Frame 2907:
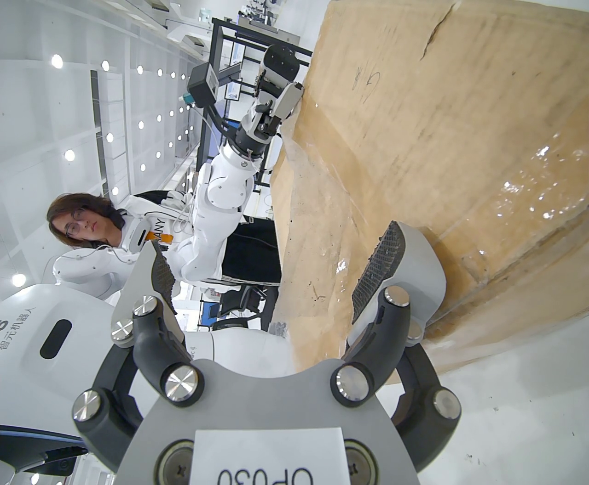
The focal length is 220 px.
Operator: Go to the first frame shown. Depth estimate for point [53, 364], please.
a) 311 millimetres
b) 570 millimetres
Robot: a
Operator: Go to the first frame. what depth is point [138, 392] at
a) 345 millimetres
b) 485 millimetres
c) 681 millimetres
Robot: a
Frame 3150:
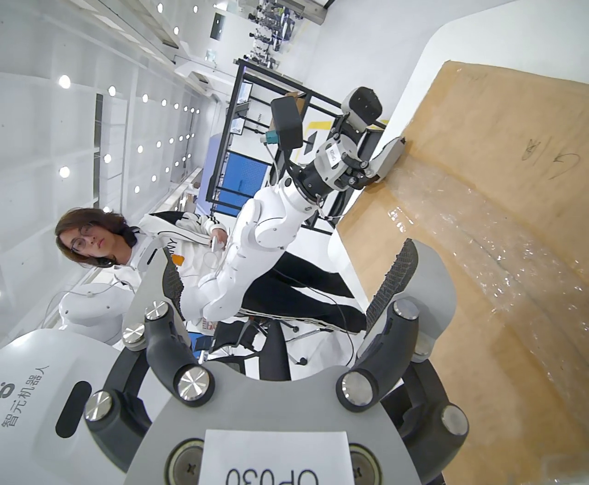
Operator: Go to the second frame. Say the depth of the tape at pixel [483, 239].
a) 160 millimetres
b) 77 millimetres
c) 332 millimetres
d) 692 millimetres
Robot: a
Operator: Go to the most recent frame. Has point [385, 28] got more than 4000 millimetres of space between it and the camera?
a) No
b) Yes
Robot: a
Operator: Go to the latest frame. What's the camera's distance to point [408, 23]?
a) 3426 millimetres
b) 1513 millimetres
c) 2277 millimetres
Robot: b
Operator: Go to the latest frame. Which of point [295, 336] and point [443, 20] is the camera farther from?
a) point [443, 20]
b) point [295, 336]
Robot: b
